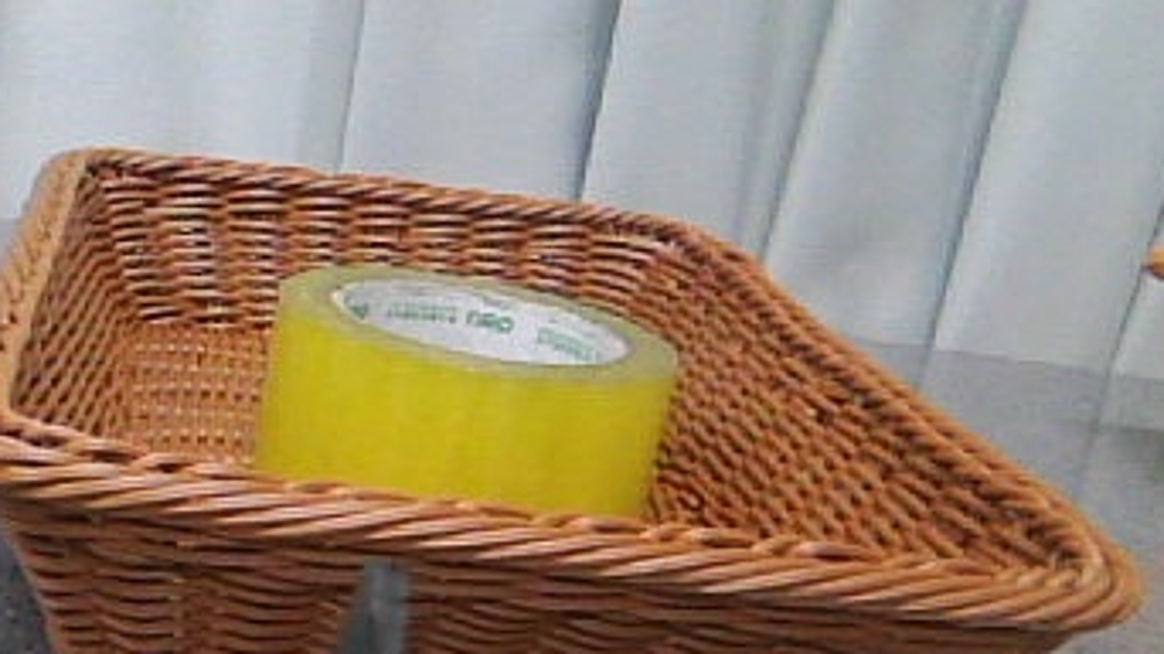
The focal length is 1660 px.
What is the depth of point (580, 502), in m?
0.425
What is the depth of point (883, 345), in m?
0.818
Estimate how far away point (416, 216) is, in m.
0.613
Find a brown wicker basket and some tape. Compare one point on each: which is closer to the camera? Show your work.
Brown wicker basket: at (838, 563), depth ~ 30.7 cm
Tape: at (416, 383), depth ~ 40.9 cm
Depths: 30.7 < 40.9
Closer to the camera: brown wicker basket
